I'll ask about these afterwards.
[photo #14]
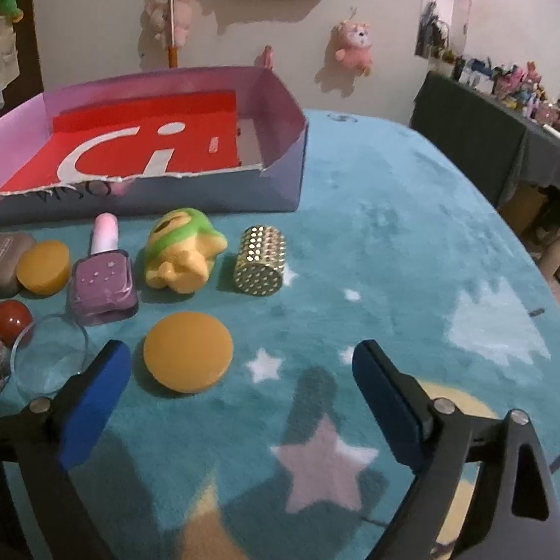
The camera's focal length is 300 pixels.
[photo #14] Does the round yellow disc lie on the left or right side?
left
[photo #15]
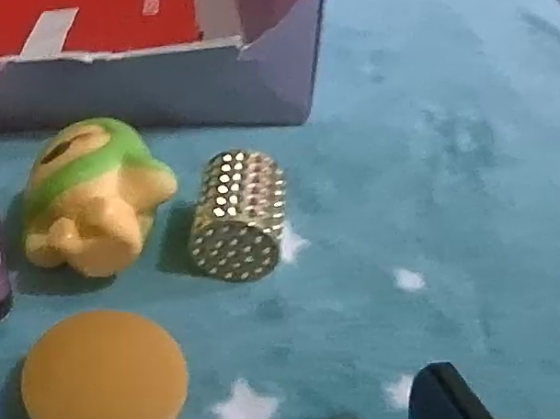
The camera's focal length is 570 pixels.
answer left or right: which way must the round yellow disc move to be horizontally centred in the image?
right
